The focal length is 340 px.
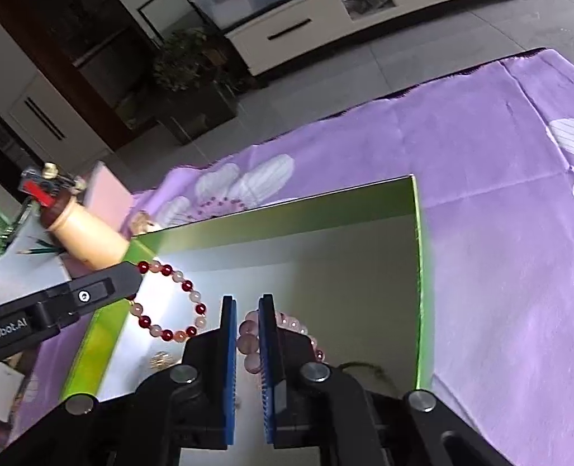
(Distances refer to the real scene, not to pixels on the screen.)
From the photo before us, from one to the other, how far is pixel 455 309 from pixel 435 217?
84 millimetres

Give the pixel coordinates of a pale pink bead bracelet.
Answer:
(251, 341)

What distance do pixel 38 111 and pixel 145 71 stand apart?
1307 mm

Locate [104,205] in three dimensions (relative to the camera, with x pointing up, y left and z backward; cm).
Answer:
(4.3, 29.3, -49.8)

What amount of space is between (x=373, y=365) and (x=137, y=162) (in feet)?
7.204

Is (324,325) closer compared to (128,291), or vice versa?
(128,291)

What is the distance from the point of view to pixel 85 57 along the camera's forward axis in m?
2.408

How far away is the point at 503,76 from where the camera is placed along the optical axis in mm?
321

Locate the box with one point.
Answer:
[418, 279]

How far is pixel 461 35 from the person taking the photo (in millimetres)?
1214

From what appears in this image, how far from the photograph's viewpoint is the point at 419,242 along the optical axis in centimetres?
17.5

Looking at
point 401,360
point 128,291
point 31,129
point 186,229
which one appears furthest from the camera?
point 31,129

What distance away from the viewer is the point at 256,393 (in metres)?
0.241

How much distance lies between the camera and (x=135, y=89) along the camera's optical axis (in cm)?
297.1

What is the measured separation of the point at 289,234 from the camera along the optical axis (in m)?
0.276

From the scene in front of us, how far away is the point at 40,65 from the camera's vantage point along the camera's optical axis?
1844 mm

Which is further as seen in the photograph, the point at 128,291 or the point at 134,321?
the point at 134,321

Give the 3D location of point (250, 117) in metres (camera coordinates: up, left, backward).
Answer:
(0.566, 0.175, -1.619)

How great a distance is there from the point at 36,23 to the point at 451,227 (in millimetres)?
3068
